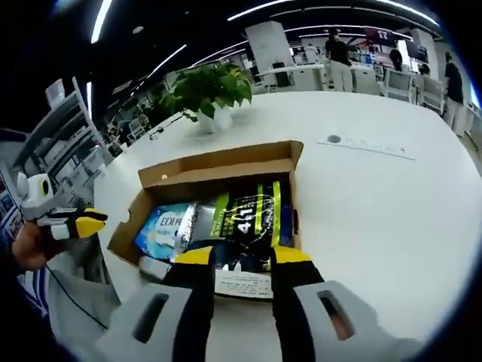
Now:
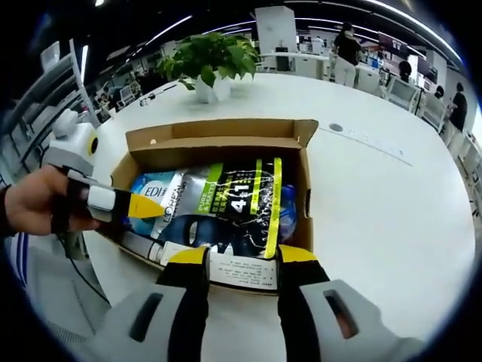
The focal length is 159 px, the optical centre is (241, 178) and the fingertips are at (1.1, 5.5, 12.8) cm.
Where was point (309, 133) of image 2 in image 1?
[297, 155]
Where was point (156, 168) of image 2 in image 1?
[169, 200]
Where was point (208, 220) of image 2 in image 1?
[219, 243]
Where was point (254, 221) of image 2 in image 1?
[259, 239]
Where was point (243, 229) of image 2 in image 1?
[249, 248]
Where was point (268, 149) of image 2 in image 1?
[261, 176]
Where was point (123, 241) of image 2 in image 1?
[142, 265]
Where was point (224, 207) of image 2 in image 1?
[231, 230]
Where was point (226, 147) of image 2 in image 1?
[227, 178]
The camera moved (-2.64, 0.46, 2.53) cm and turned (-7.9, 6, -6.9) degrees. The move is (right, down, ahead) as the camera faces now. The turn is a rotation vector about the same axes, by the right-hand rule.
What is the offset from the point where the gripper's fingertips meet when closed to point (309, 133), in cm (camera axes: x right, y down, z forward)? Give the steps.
In image 1: (297, 155)
Lens distortion: too large to triangulate
Depth by eye: about 17.9 cm
Right of the camera: about 8.3 cm
Down from the camera: about -5.5 cm
From the fingertips = (right, down, depth) - fingertips = (8.3, -5.5, 17.9) - (1.1, 5.5, 12.8) = (7.2, -11.0, 5.1) cm
Would the fingertips close on that exact spot? no
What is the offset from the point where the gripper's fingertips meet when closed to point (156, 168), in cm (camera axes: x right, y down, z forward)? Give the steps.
In image 1: (169, 200)
Lens distortion: small
Corrected for the turn = (169, 200) rotated by (7.9, -6, 6.9) degrees = (147, 168)
Disparity in x = 147 - 156 = -9 px, too small to triangulate
Depth by eye: about 25.2 cm
Right of the camera: about -15.1 cm
Down from the camera: about -1.7 cm
From the fingertips = (right, down, depth) - fingertips = (-15.1, -1.7, 25.2) - (1.1, 5.5, 12.8) = (-16.2, -7.2, 12.4) cm
Would the fingertips close on that exact spot? no
